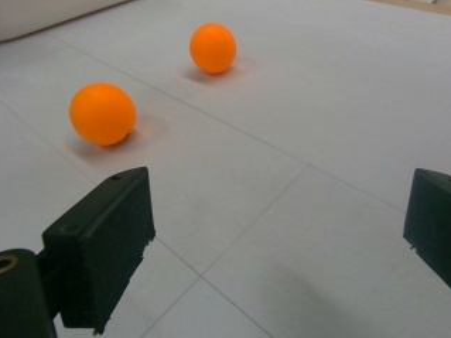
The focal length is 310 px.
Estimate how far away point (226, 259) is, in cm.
14.8
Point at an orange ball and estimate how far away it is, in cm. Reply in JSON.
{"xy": [103, 108], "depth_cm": 18.6}
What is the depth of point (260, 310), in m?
0.131
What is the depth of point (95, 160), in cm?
20.1
